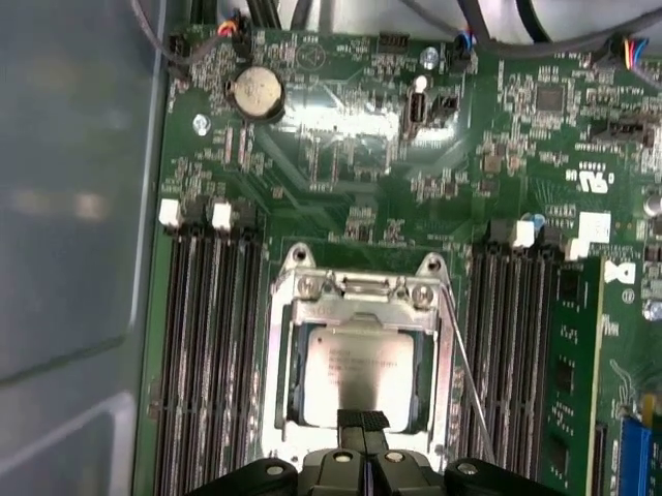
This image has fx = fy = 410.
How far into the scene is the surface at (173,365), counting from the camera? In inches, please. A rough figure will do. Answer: around 7in
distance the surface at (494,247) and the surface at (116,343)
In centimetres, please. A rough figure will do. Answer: around 15cm
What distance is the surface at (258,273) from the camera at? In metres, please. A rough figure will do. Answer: around 0.17m
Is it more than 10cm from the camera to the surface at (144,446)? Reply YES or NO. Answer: YES
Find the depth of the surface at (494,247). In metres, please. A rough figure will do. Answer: around 0.16m
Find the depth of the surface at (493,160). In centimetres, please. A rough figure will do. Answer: around 17cm
